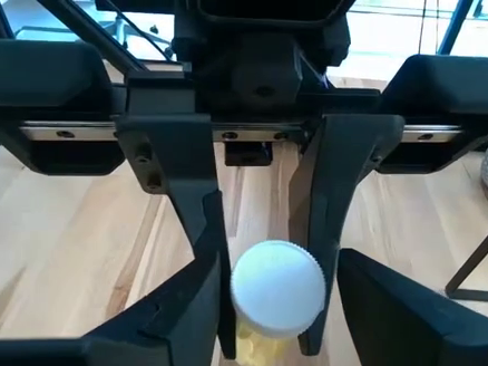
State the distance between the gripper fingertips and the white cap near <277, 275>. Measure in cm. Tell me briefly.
I'd put it at 1.2 cm.
